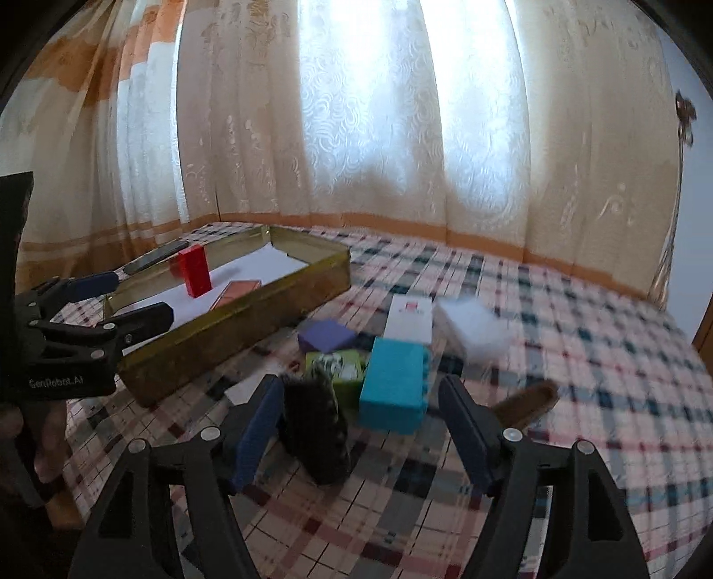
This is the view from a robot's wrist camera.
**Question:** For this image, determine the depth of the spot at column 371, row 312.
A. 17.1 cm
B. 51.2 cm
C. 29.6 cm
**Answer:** C.

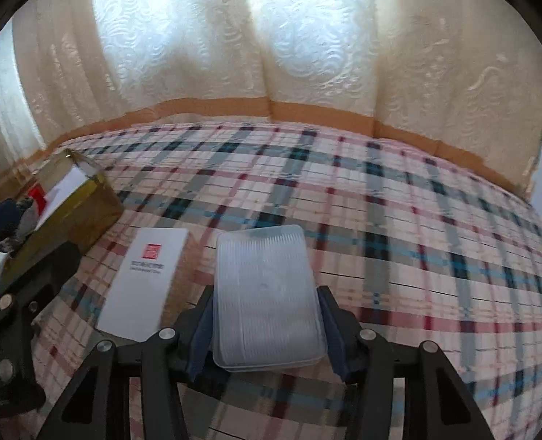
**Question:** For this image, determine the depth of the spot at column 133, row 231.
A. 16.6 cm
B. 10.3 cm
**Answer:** A.

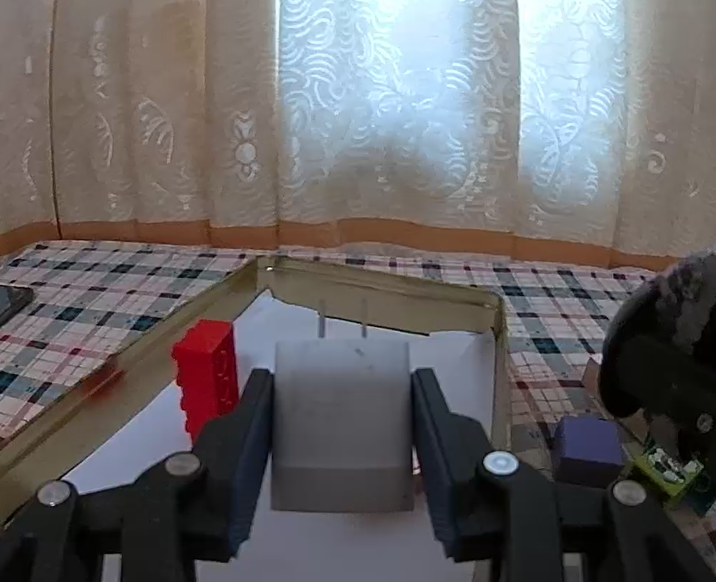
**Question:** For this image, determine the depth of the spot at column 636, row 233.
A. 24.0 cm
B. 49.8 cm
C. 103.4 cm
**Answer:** B.

